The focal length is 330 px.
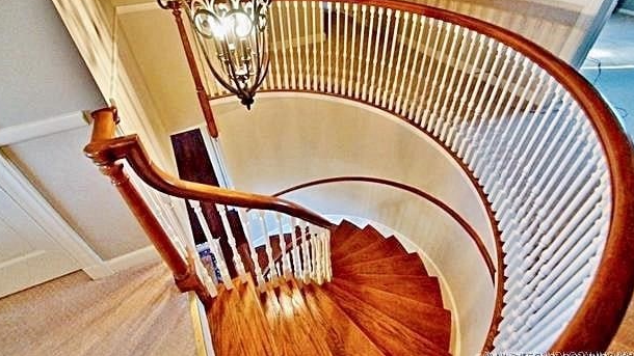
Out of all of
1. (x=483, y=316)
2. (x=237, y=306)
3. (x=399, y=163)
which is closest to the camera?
(x=237, y=306)

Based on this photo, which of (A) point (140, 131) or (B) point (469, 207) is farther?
(B) point (469, 207)

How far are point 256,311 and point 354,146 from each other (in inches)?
105

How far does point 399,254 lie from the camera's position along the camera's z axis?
11.8 ft

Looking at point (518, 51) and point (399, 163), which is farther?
point (399, 163)

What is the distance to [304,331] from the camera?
183 centimetres

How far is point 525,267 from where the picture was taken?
5.85ft

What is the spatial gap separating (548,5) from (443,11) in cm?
97

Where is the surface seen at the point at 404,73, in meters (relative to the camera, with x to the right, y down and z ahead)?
(0.79, -0.94, 3.03)

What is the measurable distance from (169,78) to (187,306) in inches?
94.1

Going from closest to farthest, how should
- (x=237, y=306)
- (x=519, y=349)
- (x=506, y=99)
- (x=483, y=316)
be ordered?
(x=519, y=349), (x=237, y=306), (x=483, y=316), (x=506, y=99)

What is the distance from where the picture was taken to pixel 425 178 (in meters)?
3.39

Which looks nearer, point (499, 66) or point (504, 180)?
point (504, 180)

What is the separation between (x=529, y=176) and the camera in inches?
84.3

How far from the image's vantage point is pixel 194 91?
3.47m

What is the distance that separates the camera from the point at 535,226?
1.91 metres

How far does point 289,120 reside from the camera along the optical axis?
3935mm

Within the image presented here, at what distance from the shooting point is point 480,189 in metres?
2.53

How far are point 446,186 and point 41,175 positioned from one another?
2.95 metres

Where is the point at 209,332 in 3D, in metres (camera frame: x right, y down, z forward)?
(-0.49, 0.71, 1.52)

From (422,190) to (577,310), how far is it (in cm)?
275

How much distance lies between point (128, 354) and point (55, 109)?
1202 mm

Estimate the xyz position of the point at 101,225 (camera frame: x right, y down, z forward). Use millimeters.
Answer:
(-1281, 284, 1961)
